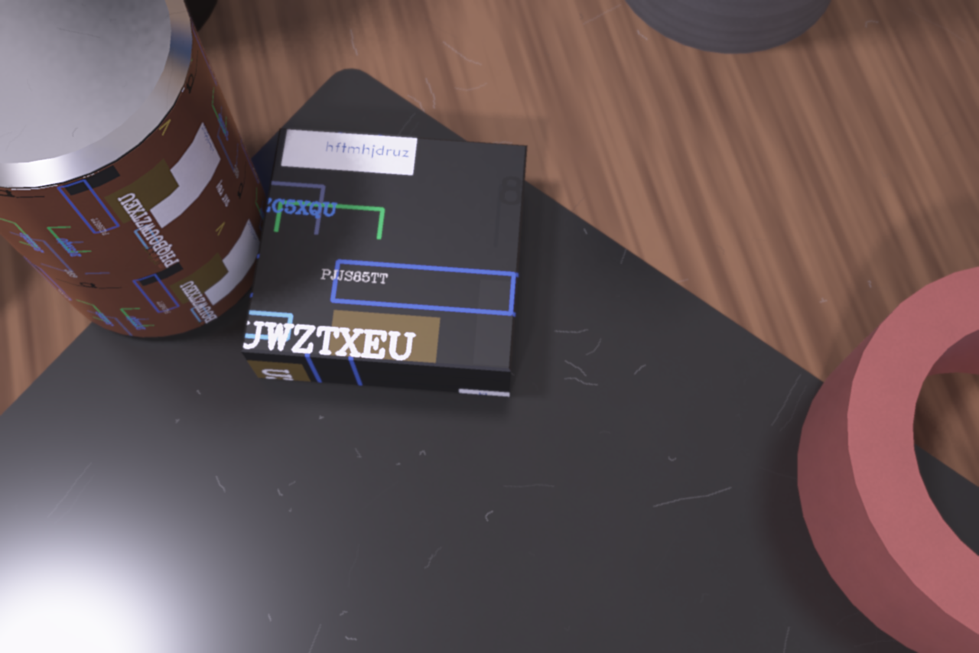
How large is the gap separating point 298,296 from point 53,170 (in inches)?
3.62

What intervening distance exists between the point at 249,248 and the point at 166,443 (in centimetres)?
6.8

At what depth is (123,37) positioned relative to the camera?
24.9 cm

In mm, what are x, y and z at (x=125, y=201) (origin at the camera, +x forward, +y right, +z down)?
(257, -91, -31)

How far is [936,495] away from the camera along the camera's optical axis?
0.321 metres

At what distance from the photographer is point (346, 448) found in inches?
12.83

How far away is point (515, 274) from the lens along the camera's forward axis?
318mm

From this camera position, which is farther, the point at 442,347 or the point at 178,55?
the point at 442,347

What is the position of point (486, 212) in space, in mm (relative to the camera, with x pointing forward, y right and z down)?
(326, -1, -36)

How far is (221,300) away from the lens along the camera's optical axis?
1.080 feet

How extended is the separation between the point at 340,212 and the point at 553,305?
0.077 m

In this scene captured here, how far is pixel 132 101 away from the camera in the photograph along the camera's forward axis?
243 millimetres

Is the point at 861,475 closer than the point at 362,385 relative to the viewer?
Yes

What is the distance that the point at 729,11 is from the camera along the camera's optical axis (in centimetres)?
35.8

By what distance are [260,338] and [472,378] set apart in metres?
0.065

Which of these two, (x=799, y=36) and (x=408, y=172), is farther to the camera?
(x=799, y=36)

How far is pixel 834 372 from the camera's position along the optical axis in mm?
324
